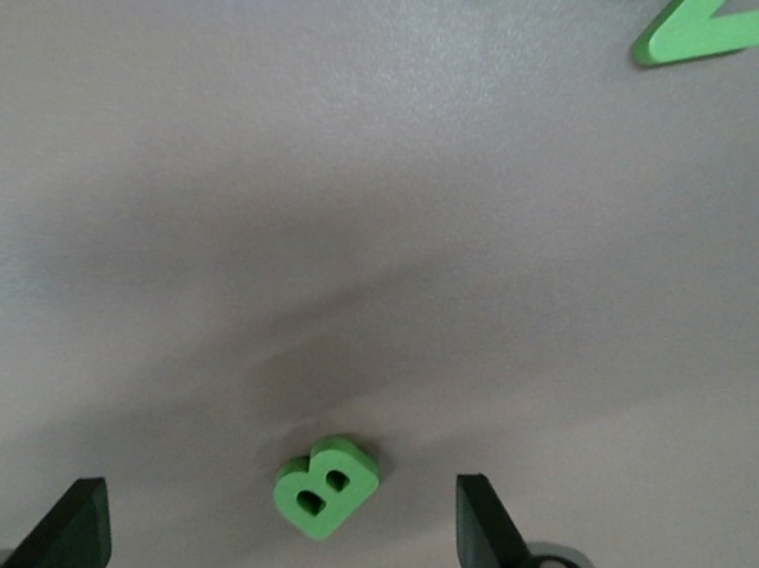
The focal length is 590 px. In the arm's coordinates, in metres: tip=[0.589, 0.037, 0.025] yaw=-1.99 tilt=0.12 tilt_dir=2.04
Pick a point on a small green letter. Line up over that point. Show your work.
Small green letter: at (321, 489)
Spot straight below the gripper: (295, 435)
Offset right in the image ≈ 0.009 m
Offset up in the image ≈ -0.017 m
Image right, in the arm's axes = (cos(yaw), sin(yaw)) = (cos(-1.99), sin(-1.99)) = (-0.407, -0.913)
Image up, in the arm's axes = (-sin(yaw), cos(yaw)) = (0.913, -0.407)
Move = offset right × image right + offset up × image up = 0.009 × (-0.407, -0.913) + (-0.017) × (0.913, -0.407) = (-0.019, -0.001) m
New position = tip + move = (0.589, 0.037) + (-0.019, -0.001) = (0.570, 0.036) m
Distance to move = √((-0.019)² + (-0.001)²) = 0.019 m
Already lined up (within 0.02 m)? 0.019 < 0.02, so yes
